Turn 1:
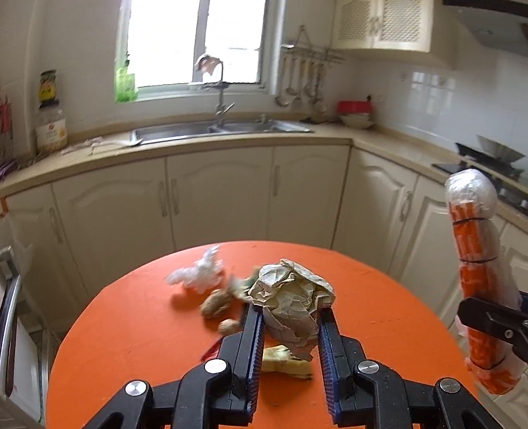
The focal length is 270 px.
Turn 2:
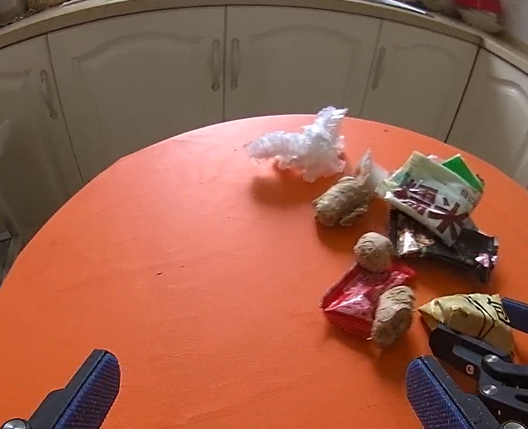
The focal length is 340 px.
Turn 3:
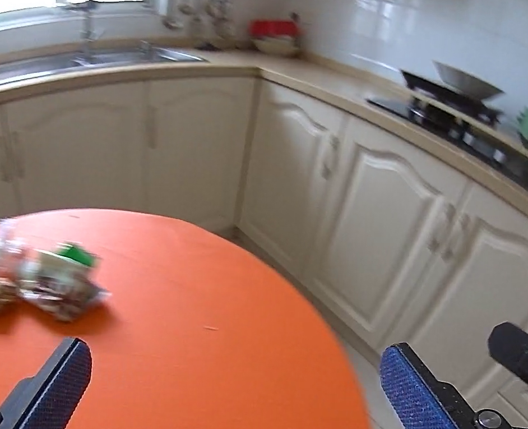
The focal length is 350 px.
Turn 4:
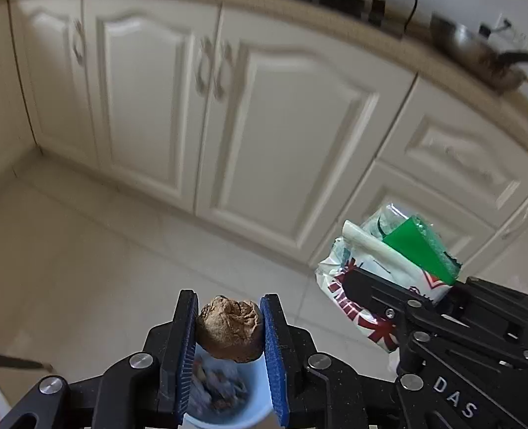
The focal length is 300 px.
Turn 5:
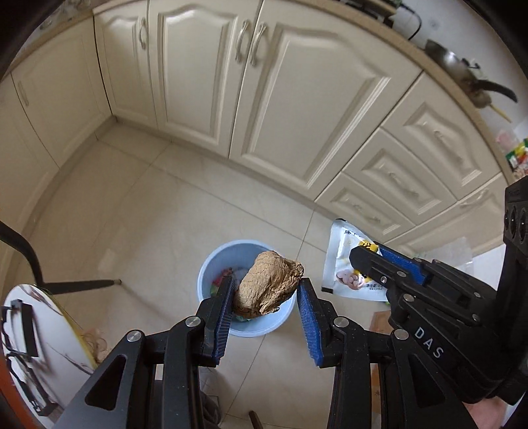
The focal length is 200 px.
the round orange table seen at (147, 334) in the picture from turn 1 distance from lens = 13.3in
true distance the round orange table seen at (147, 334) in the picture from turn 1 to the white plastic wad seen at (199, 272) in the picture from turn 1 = 5.0in
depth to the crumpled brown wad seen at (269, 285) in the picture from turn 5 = 4.2in
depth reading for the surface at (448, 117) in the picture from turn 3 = 38.5in
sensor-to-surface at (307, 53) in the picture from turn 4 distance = 25.5in
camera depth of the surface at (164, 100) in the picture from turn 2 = 34.2in
